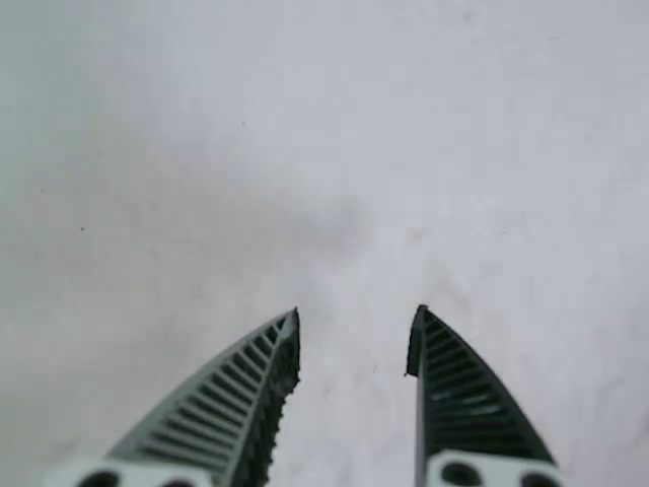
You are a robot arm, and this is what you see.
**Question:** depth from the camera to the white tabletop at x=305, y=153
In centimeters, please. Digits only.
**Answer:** 17.0

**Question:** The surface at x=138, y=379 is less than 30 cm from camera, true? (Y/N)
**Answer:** Y

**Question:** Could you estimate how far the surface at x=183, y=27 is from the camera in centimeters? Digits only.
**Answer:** 17.2

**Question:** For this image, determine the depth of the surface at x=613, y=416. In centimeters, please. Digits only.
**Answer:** 16.9

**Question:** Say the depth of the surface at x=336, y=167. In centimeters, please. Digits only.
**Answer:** 17.0

